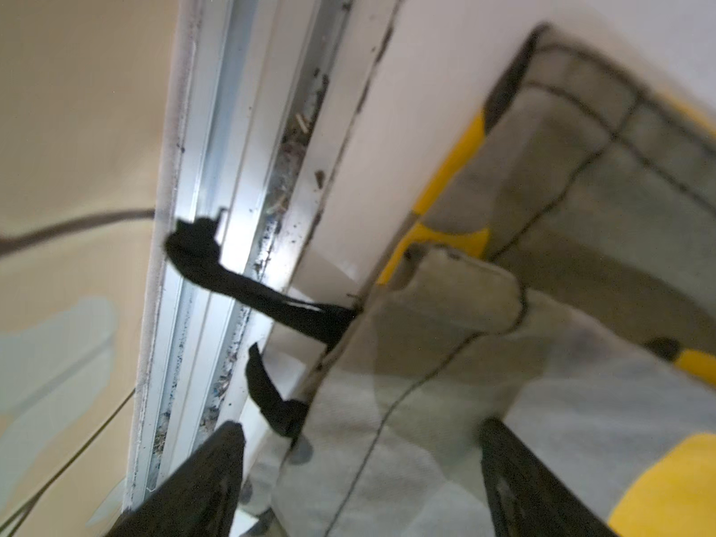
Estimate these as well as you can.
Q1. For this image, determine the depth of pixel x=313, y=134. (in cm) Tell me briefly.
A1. The z-distance from the camera to pixel x=313, y=134 is 9.0 cm.

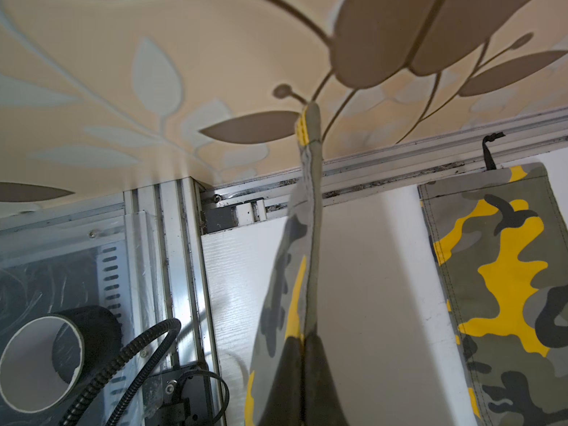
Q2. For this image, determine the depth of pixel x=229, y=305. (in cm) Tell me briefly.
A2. The z-distance from the camera to pixel x=229, y=305 is 31.0 cm.

